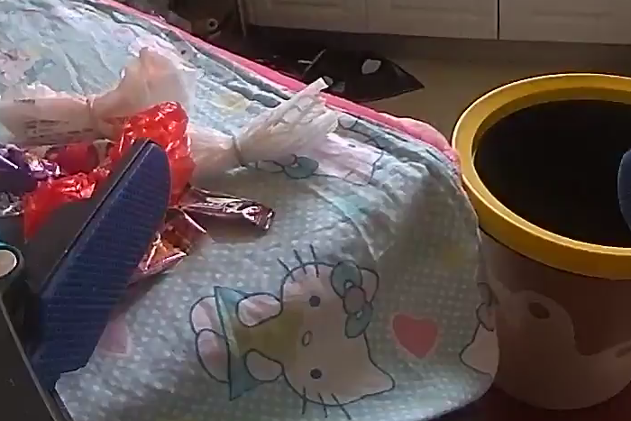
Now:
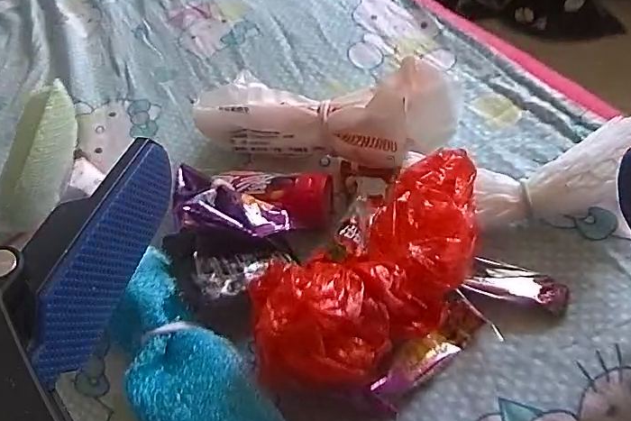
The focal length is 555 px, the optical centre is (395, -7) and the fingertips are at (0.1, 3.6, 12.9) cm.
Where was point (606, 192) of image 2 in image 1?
[301, 138]
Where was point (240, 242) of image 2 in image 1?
[23, 183]
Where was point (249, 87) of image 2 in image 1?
[36, 89]
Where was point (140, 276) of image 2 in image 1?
out of view
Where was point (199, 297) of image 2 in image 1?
out of view
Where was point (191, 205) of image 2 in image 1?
out of view
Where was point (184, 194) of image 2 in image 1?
out of view
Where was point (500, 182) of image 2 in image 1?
[215, 135]
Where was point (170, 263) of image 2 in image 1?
out of view
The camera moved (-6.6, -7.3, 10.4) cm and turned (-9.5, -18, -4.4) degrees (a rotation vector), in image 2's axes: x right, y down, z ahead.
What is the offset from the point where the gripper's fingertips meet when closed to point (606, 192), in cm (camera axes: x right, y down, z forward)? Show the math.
Match in image 1: (301, 138)
Lens distortion: too large to triangulate
Depth by eye ≈ 27.0 cm
Right of the camera ≈ 11.4 cm
Down from the camera ≈ 10.7 cm
From the fingertips = (right, down, depth) − fingertips = (11.4, 10.7, 27.0) − (0.1, 3.6, 12.9) = (11.3, 7.1, 14.1) cm
Between the fingers? no
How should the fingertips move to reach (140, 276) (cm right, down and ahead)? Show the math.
Match in image 1: out of view, so can't triangulate
Depth by eye ≈ 22.1 cm
Right of the camera ≈ -12.3 cm
Down from the camera ≈ 13.6 cm
From the fingertips = (right, down, depth) − fingertips = (-12.3, 13.6, 22.1) − (0.1, 3.6, 12.9) = (-12.4, 10.0, 9.2) cm
Between the fingers? no
